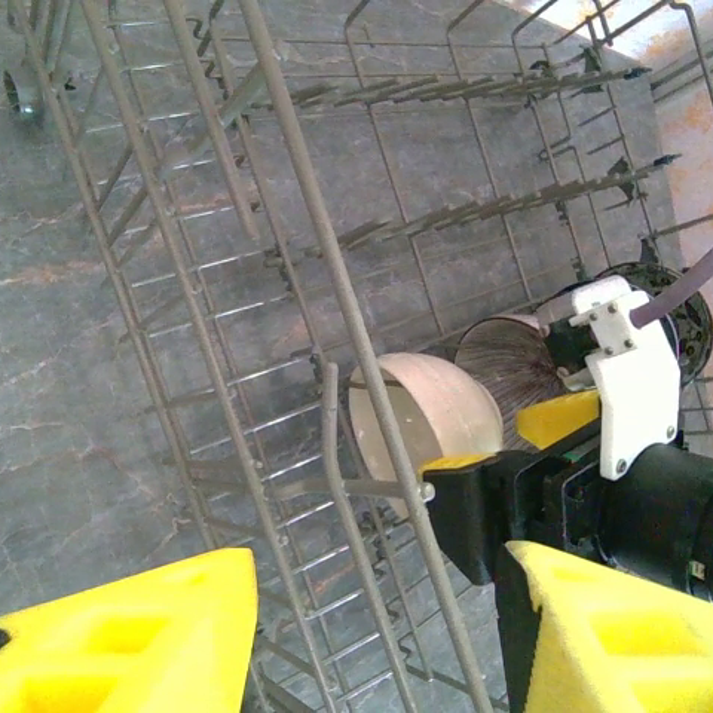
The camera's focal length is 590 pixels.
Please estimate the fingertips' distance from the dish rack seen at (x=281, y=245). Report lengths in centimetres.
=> approx. 34.5 centimetres
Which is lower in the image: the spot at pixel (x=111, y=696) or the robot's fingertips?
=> the spot at pixel (x=111, y=696)
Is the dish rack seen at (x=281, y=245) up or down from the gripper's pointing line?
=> down
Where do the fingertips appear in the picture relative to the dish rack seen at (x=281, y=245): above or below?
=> below
